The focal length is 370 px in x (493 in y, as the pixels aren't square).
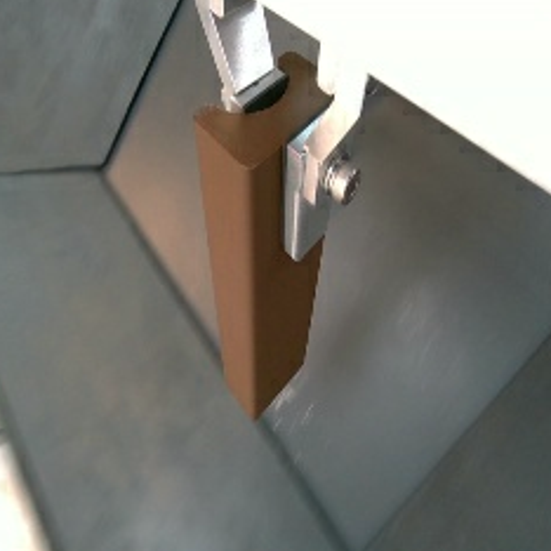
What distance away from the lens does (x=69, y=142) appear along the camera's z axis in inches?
20.05

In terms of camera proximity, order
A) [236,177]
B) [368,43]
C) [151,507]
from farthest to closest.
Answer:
[151,507] → [236,177] → [368,43]

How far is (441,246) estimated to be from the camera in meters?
0.33

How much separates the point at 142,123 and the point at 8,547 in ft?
1.35

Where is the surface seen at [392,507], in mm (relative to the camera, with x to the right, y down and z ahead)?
(109, 163, 341)

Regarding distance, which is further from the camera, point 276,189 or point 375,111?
point 375,111

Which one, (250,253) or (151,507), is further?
(151,507)

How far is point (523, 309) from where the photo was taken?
30.5 cm

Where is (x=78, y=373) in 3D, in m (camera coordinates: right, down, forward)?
(-0.217, 0.081, 0.394)

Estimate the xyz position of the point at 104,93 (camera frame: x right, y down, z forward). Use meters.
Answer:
(-0.234, -0.188, 0.496)

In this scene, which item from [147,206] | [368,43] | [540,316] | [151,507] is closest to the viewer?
[368,43]

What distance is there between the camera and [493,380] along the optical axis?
31.2 centimetres

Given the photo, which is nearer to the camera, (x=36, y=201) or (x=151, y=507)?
(x=151, y=507)

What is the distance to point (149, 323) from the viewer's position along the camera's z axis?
43.1 cm

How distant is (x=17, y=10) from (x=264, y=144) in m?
0.51

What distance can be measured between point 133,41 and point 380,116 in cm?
33.5

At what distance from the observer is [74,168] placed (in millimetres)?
529

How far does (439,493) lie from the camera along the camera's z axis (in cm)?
30.7

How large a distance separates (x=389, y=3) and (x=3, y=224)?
553 mm

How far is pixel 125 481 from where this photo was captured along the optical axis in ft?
1.16

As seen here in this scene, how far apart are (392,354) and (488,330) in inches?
3.20

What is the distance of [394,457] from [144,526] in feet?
0.79

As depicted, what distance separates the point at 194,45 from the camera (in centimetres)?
46.8
